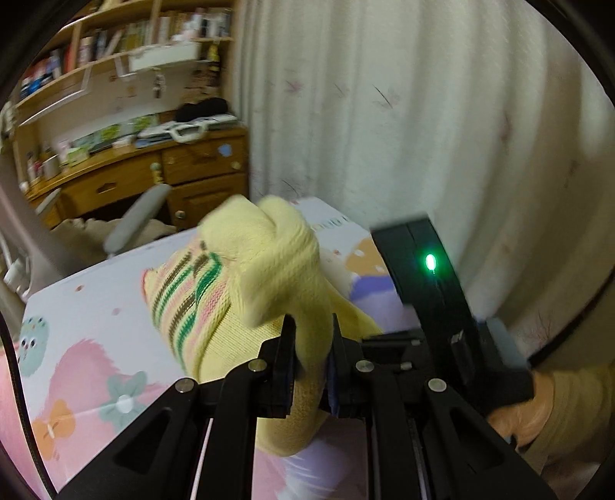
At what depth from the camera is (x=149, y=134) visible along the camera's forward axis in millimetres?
658

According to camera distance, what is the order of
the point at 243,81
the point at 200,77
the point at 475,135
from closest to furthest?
the point at 475,135 < the point at 243,81 < the point at 200,77

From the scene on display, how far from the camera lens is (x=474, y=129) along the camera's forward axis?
254mm

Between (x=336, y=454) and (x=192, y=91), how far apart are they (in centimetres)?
145.2

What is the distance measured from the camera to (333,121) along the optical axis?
52.9cm

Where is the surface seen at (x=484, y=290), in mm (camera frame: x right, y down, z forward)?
(270, 44, 280)

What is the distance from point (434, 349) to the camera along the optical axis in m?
0.089

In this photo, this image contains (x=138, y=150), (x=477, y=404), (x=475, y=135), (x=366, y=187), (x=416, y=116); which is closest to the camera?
(x=477, y=404)

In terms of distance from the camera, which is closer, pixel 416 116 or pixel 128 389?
pixel 128 389

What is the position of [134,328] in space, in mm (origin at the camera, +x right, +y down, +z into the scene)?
(-209, 83, 224)

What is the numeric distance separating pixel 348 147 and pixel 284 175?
424 millimetres

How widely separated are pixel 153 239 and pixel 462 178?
0.796 meters

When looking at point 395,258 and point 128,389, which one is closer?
point 395,258

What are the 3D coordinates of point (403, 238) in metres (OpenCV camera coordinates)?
(0.044, -0.010, 0.101)

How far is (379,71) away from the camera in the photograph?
0.995ft

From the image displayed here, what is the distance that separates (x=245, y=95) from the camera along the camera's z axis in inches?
31.78

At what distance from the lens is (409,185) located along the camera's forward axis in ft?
1.330

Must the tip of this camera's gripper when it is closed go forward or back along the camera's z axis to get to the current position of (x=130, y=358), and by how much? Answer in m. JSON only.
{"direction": "forward", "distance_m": 0.063}

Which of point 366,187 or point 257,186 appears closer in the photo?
point 366,187

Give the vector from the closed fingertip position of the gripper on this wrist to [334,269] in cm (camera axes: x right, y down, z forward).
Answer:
(4.1, -2.2, 20.8)

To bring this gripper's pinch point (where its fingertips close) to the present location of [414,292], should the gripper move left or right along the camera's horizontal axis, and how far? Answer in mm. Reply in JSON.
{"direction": "right", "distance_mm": 49}

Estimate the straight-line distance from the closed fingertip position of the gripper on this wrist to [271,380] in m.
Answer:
0.060

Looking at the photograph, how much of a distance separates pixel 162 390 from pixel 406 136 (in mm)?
507

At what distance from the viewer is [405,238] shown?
0.331 feet

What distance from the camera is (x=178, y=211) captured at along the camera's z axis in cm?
86.7

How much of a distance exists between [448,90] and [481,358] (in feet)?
1.320

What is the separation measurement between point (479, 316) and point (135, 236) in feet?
2.061
